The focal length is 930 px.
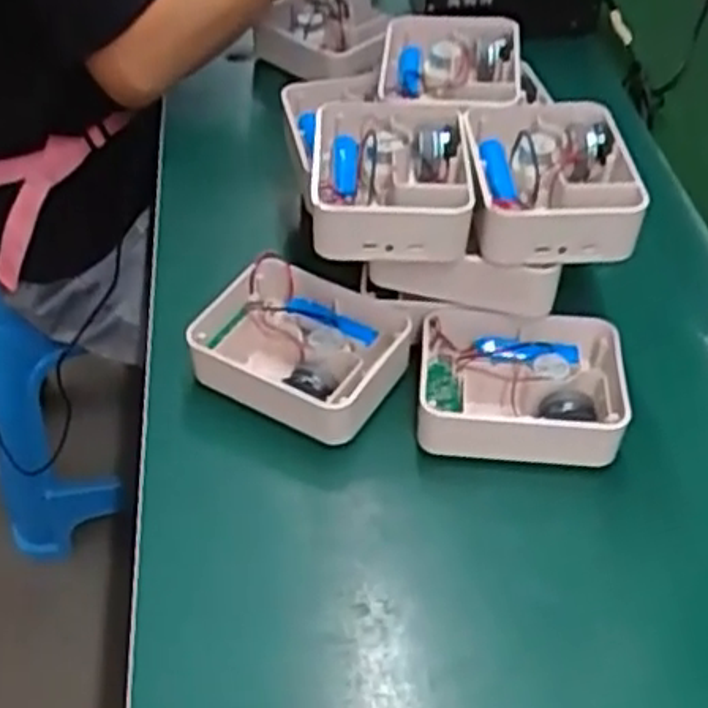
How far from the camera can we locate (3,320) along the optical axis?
1132 mm

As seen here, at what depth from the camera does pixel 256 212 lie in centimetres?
90.3

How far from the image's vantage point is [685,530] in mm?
562

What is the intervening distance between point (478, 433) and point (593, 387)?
8.1 cm

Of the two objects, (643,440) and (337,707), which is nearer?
(337,707)

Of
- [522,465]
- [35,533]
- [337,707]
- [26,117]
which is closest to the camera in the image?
[337,707]

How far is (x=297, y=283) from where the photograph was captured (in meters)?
0.661

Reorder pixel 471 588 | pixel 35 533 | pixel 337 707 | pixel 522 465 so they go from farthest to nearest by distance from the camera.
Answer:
pixel 35 533, pixel 522 465, pixel 471 588, pixel 337 707

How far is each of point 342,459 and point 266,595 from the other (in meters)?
0.100

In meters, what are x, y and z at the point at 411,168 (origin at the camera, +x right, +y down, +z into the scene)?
(0.038, -0.123, 0.635)

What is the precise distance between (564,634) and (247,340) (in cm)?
27.8

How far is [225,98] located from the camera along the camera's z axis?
3.058 feet

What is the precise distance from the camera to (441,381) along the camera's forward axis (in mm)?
626

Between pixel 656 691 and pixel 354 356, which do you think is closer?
pixel 656 691

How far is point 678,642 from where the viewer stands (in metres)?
0.516

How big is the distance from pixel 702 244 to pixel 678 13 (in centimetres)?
34.0

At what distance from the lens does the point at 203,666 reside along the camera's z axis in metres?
0.531

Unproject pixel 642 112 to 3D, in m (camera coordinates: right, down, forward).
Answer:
(0.270, -0.224, 0.903)

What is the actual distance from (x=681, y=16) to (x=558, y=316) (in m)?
0.508

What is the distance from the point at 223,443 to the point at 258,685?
0.603 feet

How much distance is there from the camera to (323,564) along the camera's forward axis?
0.557 meters

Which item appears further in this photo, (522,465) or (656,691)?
(522,465)

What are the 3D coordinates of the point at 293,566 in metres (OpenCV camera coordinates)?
(-0.038, 0.131, 0.565)
